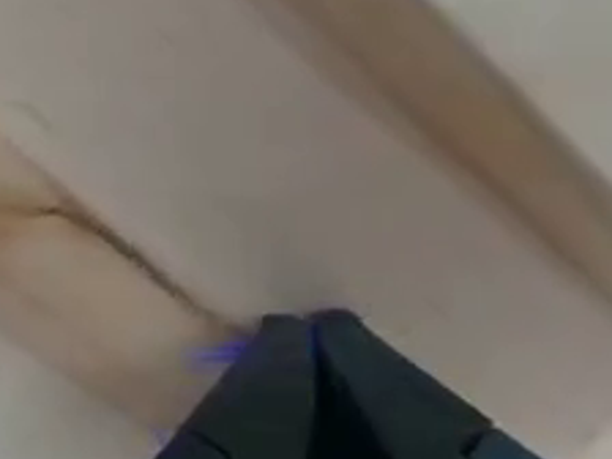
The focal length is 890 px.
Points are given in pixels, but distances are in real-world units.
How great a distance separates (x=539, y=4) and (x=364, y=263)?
0.116ft

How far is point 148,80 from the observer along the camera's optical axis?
96mm

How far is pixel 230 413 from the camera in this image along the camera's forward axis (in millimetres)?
77

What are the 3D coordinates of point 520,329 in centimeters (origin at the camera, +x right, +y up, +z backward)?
(2.6, -1.2, -11.1)

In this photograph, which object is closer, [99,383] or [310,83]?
[310,83]

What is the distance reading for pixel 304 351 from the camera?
9.4 centimetres

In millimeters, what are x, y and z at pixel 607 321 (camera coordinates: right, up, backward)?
(36, -11, -110)

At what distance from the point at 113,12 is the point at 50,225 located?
2.8 centimetres

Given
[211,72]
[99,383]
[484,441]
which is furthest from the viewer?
[99,383]

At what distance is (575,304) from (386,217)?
0.025 metres

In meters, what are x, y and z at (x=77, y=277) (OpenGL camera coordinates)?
(-0.029, -0.006, -0.110)

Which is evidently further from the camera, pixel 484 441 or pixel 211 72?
pixel 211 72

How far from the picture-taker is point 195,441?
7.2 centimetres

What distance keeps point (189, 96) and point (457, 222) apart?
0.110 ft

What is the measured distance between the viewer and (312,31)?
0.303 ft

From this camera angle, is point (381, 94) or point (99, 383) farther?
point (99, 383)

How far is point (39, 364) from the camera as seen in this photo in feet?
0.384

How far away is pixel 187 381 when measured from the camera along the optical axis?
11.7 centimetres

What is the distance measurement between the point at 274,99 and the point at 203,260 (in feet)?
0.075

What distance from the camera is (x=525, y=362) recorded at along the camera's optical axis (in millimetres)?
114

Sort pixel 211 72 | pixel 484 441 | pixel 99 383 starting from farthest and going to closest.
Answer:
pixel 99 383 → pixel 211 72 → pixel 484 441

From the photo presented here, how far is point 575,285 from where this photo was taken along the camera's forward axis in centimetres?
10.7

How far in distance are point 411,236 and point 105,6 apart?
0.043 metres
